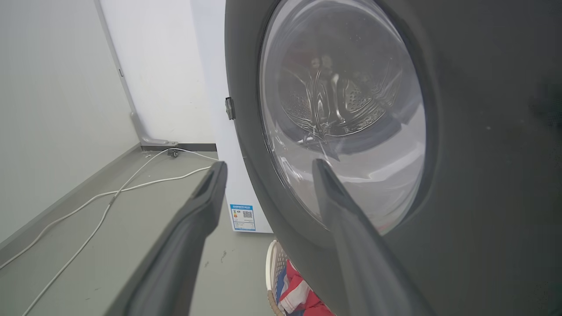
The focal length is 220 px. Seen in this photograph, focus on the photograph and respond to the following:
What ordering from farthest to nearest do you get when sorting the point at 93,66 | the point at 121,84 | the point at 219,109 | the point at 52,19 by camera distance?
1. the point at 121,84
2. the point at 93,66
3. the point at 52,19
4. the point at 219,109

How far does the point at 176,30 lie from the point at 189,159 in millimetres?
635

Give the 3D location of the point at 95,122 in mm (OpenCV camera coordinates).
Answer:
(-834, -137, 952)

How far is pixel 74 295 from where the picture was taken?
56.0 centimetres

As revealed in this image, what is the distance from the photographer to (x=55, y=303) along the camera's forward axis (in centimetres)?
53.8

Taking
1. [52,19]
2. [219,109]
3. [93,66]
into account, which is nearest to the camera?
[219,109]

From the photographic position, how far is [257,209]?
0.639 m

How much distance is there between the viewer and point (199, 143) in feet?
4.097

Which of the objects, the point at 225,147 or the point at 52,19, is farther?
the point at 52,19

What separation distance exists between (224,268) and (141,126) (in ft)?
3.242

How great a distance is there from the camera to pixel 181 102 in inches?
44.20

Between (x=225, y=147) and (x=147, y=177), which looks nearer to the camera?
(x=225, y=147)

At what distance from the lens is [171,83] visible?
107.4 centimetres

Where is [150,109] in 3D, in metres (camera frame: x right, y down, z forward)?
(-0.704, -0.236, 1.163)

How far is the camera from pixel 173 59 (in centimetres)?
101.0

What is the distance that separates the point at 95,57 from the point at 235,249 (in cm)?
103.2

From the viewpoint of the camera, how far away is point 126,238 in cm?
73.1

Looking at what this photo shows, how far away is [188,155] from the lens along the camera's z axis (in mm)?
1238

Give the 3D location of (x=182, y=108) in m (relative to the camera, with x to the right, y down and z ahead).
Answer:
(-0.514, -0.237, 1.141)

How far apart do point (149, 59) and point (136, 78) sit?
0.454ft

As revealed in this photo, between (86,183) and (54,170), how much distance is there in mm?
157

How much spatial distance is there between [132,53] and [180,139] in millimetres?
483

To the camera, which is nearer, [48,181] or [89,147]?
[48,181]
